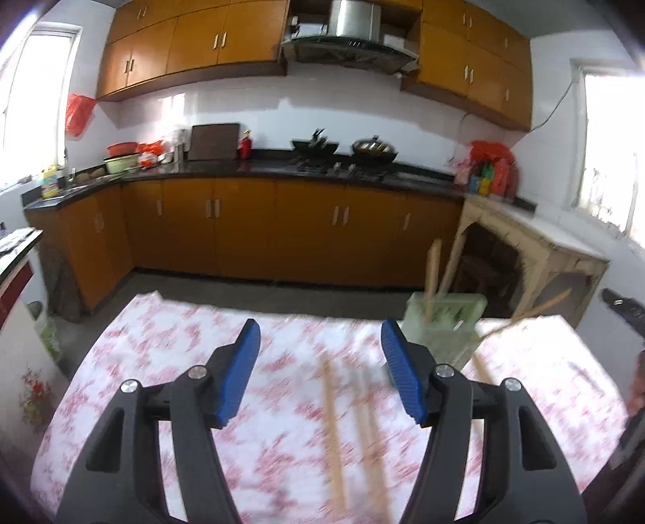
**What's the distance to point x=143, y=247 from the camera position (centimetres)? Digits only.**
146.1

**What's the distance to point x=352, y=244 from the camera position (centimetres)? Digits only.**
152.2

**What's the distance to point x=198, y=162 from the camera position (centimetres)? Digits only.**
159.9

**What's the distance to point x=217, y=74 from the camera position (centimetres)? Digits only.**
130.5

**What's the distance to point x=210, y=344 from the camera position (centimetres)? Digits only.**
37.7

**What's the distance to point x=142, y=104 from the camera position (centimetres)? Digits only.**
143.7

